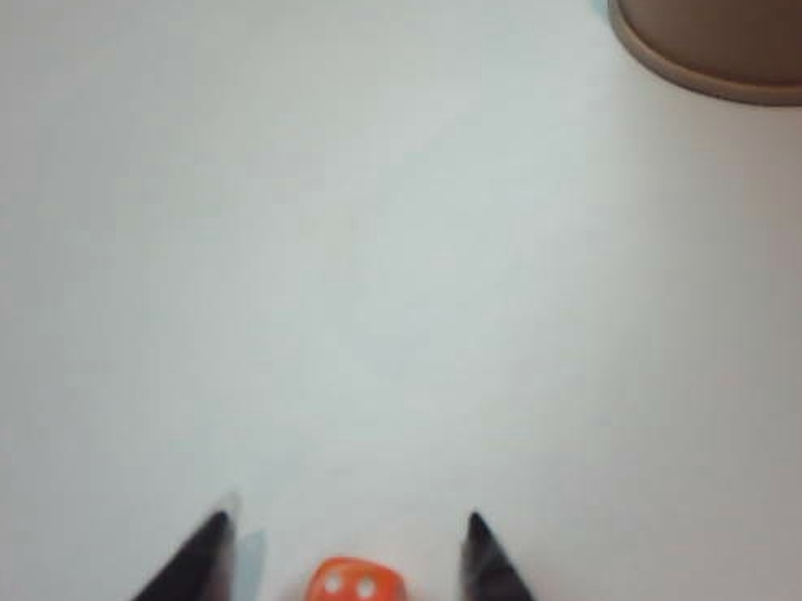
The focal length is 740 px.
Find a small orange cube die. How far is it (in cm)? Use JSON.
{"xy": [355, 595], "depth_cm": 9.6}
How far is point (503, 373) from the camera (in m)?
0.125
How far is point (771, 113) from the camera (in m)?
0.149
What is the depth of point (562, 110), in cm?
16.0
